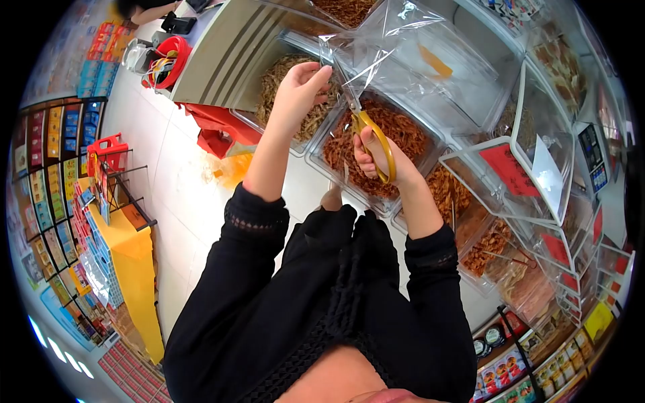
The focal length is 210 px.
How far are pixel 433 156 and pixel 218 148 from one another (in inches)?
39.45

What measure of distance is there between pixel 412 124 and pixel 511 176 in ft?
1.076

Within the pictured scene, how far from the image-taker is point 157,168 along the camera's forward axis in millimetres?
1456

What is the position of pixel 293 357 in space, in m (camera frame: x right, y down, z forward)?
(-0.031, 0.160, 0.160)

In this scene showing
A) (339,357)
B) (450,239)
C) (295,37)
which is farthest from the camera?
(295,37)

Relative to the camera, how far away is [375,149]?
10.74 inches

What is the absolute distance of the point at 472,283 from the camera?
576mm

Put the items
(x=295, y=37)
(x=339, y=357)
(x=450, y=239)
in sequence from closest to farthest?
(x=339, y=357) → (x=450, y=239) → (x=295, y=37)

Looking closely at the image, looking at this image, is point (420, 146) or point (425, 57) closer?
point (425, 57)

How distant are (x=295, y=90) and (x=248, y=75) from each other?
43.5cm

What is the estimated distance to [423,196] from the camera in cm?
29.0

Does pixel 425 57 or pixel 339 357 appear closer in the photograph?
pixel 339 357

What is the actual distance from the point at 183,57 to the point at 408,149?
2.084 ft

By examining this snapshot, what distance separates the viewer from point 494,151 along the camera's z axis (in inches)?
11.46

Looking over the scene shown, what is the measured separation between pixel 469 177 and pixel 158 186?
2.292 metres

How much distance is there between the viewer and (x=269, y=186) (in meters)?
0.285

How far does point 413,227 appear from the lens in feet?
1.078

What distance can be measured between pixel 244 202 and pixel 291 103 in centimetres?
14.7

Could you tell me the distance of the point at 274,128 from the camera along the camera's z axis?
24.6cm

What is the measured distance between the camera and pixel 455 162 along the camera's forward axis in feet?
2.215

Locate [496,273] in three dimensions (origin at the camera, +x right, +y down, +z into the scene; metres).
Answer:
(0.844, 0.371, 0.700)

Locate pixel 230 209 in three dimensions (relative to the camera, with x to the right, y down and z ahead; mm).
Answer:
(-138, 17, 284)

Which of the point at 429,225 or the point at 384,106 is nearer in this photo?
the point at 429,225
